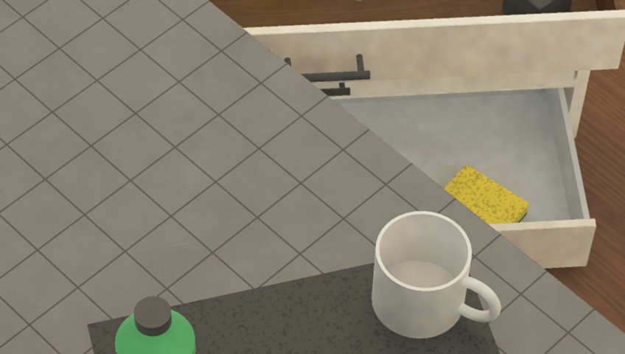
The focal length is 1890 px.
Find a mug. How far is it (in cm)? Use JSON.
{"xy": [425, 264], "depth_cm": 171.7}
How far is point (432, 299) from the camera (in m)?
1.624
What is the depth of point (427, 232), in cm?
168.3
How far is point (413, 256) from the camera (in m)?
1.714
